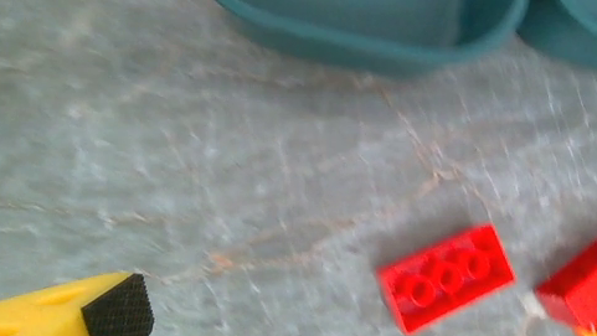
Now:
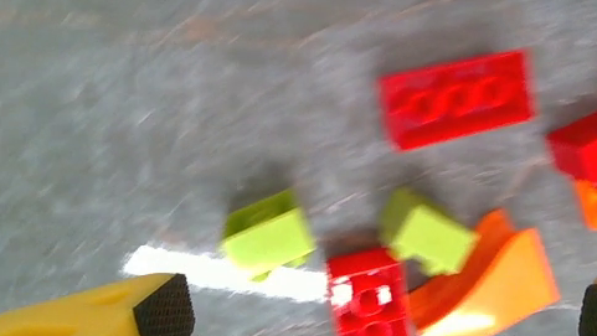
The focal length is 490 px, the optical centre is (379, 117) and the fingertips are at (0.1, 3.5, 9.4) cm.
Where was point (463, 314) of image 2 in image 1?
out of view
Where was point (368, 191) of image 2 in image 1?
out of view
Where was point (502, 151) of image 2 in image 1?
[499, 313]
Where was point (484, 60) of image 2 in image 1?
[463, 236]
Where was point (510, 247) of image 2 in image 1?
out of view
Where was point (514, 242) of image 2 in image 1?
out of view
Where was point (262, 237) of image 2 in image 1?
out of view
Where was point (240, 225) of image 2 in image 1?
out of view
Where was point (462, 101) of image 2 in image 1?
[453, 276]
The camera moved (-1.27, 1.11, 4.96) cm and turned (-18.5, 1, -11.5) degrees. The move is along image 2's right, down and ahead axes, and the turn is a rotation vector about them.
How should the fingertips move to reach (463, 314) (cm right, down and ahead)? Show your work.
Same point in image 1: out of view, so can't triangulate
Depth by eye ≈ 20.9 cm
Right of the camera = (x - centre x) · depth / focal length = (463 - 379) · 20.9 / 490 = 3.6 cm
Down from the camera = (y - centre y) · depth / focal length = (314 - 117) · 20.9 / 490 = 8.4 cm
Offset = (right, down, depth) - fingertips = (3.6, 8.4, 20.9) - (0.1, 3.5, 9.4) = (3.5, 4.9, 11.5) cm
Between the fingers? no
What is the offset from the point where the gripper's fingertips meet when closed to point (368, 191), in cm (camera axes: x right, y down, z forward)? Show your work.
Same point in image 1: out of view, so can't triangulate
Depth by eye ≈ 22.6 cm
Right of the camera = (x - centre x) · depth / focal length = (368 - 379) · 22.6 / 490 = -0.5 cm
Down from the camera = (y - centre y) · depth / focal length = (191 - 117) · 22.6 / 490 = 3.4 cm
Offset = (right, down, depth) - fingertips = (-0.5, 3.4, 22.6) - (0.1, 3.5, 9.4) = (-0.6, -0.1, 13.2) cm
Between the fingers? no
